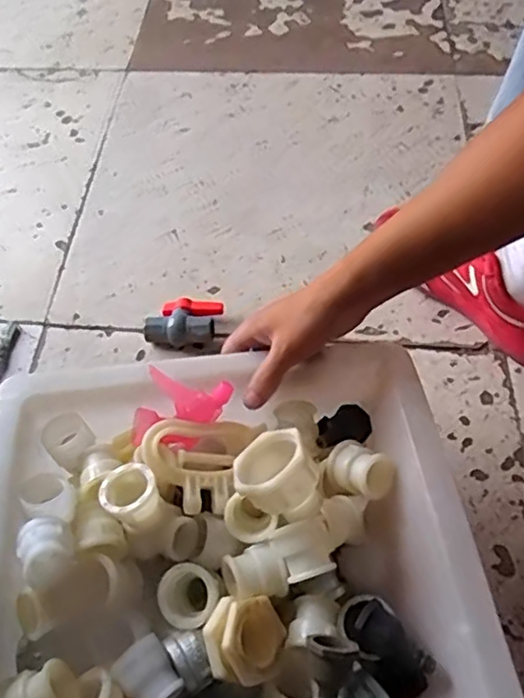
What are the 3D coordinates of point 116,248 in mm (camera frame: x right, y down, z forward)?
(-182, -124, 748)

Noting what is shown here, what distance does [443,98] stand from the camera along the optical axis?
91.8 cm

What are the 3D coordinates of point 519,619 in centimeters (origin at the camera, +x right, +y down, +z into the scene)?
(21.0, 22.3, 52.2)

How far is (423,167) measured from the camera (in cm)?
83.1

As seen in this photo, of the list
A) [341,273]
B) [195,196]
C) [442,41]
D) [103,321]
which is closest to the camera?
[341,273]

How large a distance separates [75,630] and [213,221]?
50.7 centimetres

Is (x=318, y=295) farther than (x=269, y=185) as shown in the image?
No

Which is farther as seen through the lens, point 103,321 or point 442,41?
point 442,41

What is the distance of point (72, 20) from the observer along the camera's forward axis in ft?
3.423

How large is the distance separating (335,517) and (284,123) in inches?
24.10

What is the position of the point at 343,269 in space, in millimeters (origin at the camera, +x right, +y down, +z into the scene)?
(59, -59, 467)

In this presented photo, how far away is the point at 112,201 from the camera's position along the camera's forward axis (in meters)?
0.796

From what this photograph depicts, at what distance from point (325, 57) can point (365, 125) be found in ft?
0.594

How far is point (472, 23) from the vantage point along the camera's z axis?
1.034 metres

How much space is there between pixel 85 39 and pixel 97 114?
8.19 inches

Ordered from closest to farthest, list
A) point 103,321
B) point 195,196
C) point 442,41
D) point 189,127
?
point 103,321 → point 195,196 → point 189,127 → point 442,41

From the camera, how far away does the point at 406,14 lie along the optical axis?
3.434 ft

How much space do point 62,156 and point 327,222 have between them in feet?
1.249

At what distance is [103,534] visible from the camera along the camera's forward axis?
437mm

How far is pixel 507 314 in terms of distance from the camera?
62.6cm

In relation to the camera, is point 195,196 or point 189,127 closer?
point 195,196

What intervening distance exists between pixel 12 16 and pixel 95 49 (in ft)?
0.624

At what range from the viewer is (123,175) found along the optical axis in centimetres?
82.1
